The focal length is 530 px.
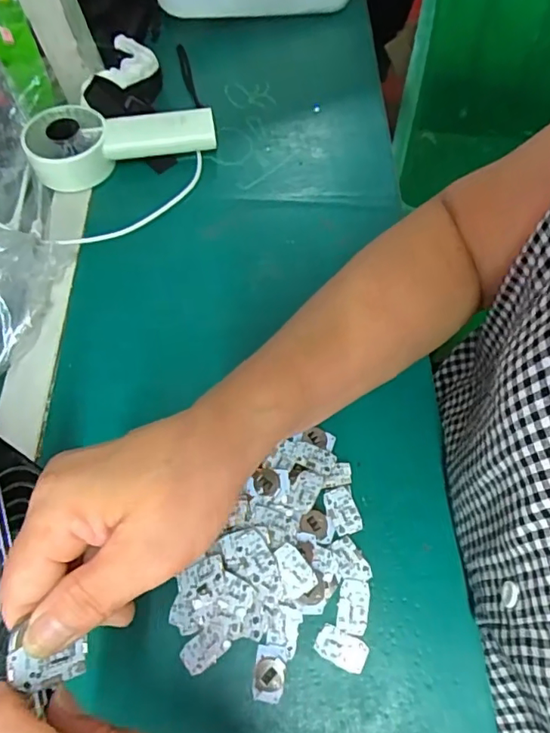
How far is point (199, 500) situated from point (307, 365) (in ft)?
0.27

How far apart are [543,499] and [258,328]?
0.874 feet

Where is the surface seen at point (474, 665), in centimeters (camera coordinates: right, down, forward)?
(11.7, 17.6, 31.1)

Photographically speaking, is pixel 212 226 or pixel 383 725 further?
pixel 212 226

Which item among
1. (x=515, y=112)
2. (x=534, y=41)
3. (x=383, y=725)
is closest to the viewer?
(x=383, y=725)

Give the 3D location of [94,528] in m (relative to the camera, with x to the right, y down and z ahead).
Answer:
(-0.069, 0.062, 0.202)

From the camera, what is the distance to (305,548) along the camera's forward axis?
33.6 centimetres

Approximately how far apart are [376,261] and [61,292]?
291mm

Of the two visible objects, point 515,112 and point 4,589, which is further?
point 515,112

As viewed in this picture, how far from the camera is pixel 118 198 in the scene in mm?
522

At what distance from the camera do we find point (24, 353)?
441 millimetres

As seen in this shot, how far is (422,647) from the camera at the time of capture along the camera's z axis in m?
0.32

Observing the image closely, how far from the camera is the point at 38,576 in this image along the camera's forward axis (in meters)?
0.20

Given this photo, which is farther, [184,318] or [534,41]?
[534,41]

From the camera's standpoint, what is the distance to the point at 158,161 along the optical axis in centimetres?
52.4

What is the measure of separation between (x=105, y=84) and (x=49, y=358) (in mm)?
277

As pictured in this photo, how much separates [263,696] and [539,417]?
22.4 cm

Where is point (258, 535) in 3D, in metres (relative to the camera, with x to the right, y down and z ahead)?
(-0.010, 0.103, 0.323)

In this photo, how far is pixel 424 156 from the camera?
1076 mm

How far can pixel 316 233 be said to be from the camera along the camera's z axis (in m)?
0.48

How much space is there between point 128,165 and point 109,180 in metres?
0.03

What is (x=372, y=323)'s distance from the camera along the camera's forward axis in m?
0.28

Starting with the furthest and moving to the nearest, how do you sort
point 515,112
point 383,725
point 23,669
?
1. point 515,112
2. point 383,725
3. point 23,669
